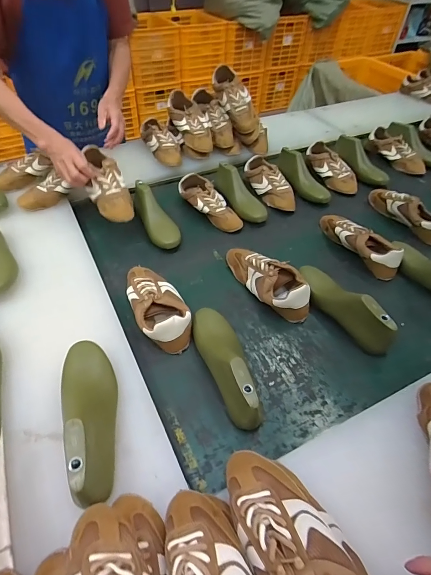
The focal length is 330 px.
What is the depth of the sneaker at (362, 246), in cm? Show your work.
Edge pixels: (319, 220), (398, 268)
Real size across the line of sight ≈ 23.7 cm
Size in pixels = √((398 − 319)² + (268 − 220)²) = 92 px
Distance = focal length × real size / size in pixels = 330 × 23.7 / 92 = 85.0 cm
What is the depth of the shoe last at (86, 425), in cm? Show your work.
Edge pixels: (88, 340), (88, 507)
Real size across the line of sight ≈ 24.3 cm
Size in pixels = 507 − 340 = 167 px
Distance = focal length × real size / size in pixels = 330 × 24.3 / 167 = 48.0 cm
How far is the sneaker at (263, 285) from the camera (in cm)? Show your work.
Edge pixels: (227, 252), (309, 310)
Real size across the line of sight ≈ 22.7 cm
Size in pixels = √((309 − 227)² + (310 − 252)²) = 100 px
Distance = focal length × real size / size in pixels = 330 × 22.7 / 100 = 74.9 cm
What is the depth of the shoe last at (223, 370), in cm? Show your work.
Edge pixels: (200, 309), (257, 428)
Real size across the line of sight ≈ 24.0 cm
Size in pixels = √((257 − 200)² + (428 − 309)²) = 132 px
Distance = focal length × real size / size in pixels = 330 × 24.0 / 132 = 60.0 cm
